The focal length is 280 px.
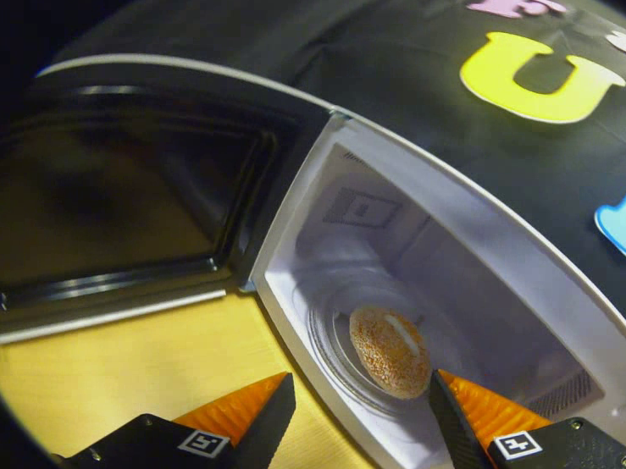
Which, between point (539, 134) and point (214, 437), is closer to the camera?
point (214, 437)

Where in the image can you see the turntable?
(339,328)

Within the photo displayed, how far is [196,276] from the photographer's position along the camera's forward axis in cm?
33.0

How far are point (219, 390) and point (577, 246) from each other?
2.203 ft

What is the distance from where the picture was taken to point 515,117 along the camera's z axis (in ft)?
1.44

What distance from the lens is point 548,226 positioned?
0.40 m

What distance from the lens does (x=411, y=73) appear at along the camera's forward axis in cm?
61.1

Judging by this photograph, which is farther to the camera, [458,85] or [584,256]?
[458,85]

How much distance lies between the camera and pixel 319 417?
0.24 metres

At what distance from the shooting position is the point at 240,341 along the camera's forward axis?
11.59 inches

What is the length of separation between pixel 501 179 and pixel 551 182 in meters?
0.12

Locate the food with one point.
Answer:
(390, 351)

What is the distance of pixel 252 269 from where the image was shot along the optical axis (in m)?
0.36

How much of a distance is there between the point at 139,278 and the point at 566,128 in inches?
33.35

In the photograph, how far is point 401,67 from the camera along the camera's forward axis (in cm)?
62.1

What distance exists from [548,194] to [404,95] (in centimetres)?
47.7

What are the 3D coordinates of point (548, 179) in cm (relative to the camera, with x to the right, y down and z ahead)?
(48.4, -15.6, 40.1)

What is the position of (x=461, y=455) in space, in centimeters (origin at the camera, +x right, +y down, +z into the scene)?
(5.4, 9.9, 5.9)

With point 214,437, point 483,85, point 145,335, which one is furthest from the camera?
point 483,85
